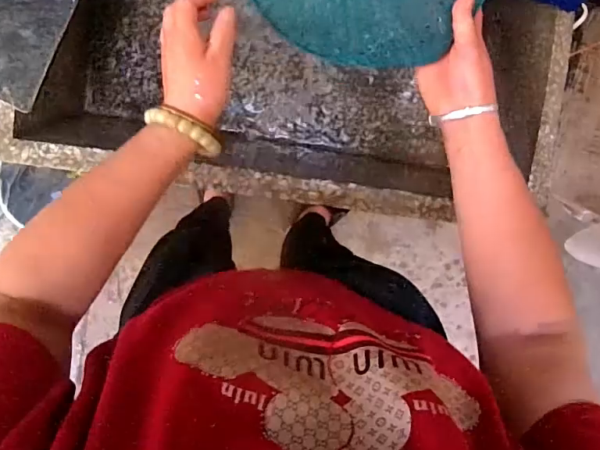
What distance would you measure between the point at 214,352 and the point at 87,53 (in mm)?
532

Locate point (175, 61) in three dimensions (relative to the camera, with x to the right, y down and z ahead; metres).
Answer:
(-0.105, -0.136, 0.378)

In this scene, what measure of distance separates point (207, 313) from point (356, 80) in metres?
0.477

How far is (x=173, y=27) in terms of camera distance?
0.385m

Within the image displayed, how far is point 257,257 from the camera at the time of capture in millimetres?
1256

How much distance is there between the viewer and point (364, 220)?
1.269 metres

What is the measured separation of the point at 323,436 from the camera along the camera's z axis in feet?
0.769

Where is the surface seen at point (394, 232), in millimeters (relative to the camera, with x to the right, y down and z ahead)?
(262, 23, 1312)

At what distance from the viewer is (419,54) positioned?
16.97 inches

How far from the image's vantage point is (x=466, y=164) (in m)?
0.410

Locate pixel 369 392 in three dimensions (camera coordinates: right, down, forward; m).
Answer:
(0.038, 0.094, 0.255)

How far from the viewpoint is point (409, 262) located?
134.2 cm

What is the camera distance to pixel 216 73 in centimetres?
38.0

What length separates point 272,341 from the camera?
0.922 ft

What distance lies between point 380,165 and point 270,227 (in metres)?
0.624
